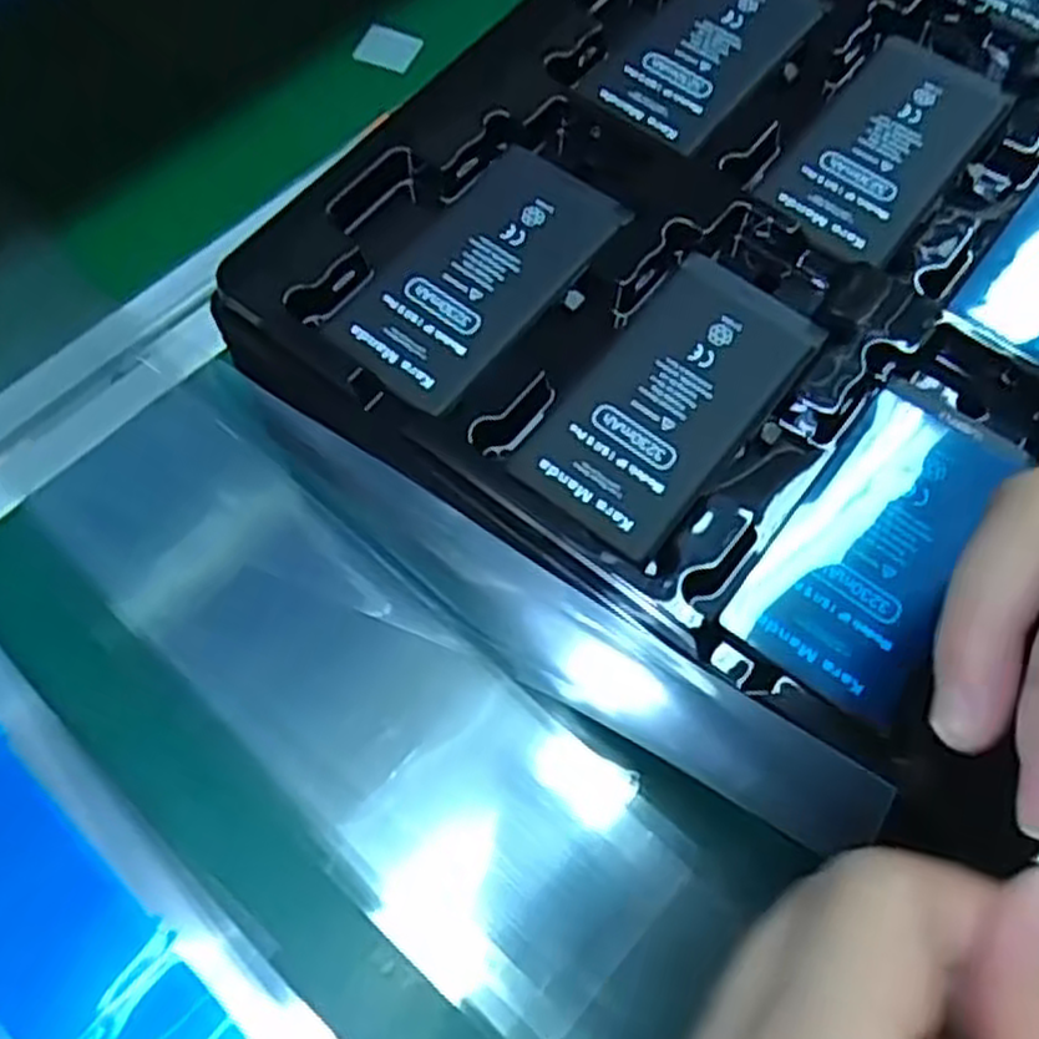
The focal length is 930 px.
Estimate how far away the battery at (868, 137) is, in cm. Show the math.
Edge pixels: (952, 61), (808, 241)
True size ≈ 6.7 cm
Apparent size = √((952 − 808)² + (241 − 61)²) = 231 px
Distance = focal length × true size ÷ apparent size = 930 × 6.7 ÷ 231 = 27.0 cm
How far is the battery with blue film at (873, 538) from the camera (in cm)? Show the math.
Edge pixels: (946, 409), (797, 681)
True size ≈ 7.4 cm
Apparent size = √((946 − 797)² + (681 − 409)²) = 310 px
Distance = focal length × true size ÷ apparent size = 930 × 7.4 ÷ 310 = 22.2 cm
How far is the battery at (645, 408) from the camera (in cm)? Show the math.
Edge pixels: (759, 290), (571, 518)
True size ≈ 7.5 cm
Apparent size = √((759 − 571)² + (518 − 290)²) = 296 px
Distance = focal length × true size ÷ apparent size = 930 × 7.5 ÷ 296 = 23.6 cm
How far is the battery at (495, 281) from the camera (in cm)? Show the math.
Edge pixels: (374, 374), (575, 176)
True size ≈ 7.7 cm
Apparent size = √((575 − 374)² + (374 − 176)²) = 282 px
Distance = focal length × true size ÷ apparent size = 930 × 7.7 ÷ 282 = 25.4 cm
